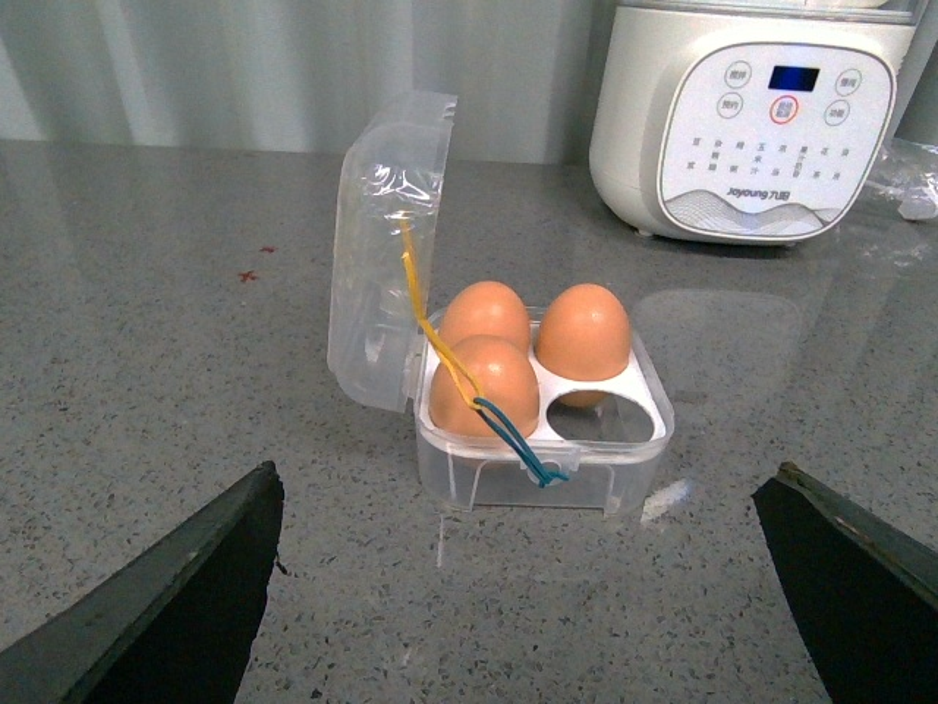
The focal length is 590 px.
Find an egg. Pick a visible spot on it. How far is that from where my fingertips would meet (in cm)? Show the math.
Where the fingertips would meet: pixel (519, 484), depth ~ 10.2 cm
Egg: pixel (584, 336), depth ~ 24.7 cm
Forward = object depth - fingertip depth = 24.7 - 10.2 = 14.5 cm
Right of the fingertips ~ 4.0 cm
Down from the fingertips ~ -3.2 cm
Total distance = sqrt(forward**2 + right**2 + down**2) = sqrt(14.5**2 + 4.0**2 + (-3.2)**2) = 15.4 cm
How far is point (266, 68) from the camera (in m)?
0.641
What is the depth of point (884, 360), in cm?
34.7
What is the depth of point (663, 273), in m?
0.438
